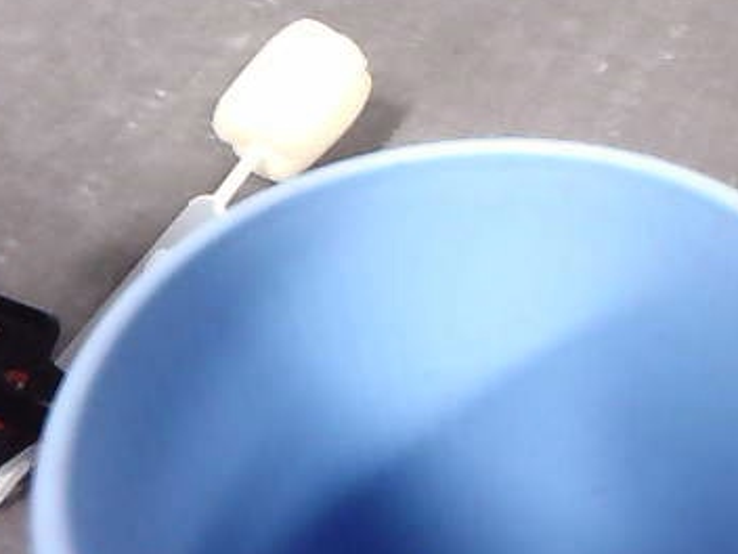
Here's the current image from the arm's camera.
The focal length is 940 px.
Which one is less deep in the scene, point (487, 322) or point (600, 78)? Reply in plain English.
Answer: Closer: point (487, 322)
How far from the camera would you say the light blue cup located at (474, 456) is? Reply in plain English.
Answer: The light blue cup located at (474, 456) sits about 5.0 inches away.
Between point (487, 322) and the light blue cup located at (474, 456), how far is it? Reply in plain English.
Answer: Approximately 0.8 inches.
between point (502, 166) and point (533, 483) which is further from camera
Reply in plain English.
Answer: It would be point (533, 483).
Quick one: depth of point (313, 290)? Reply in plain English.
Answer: About 4.3 inches from the camera.
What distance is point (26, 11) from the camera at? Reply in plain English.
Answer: 23.9 inches from the camera.
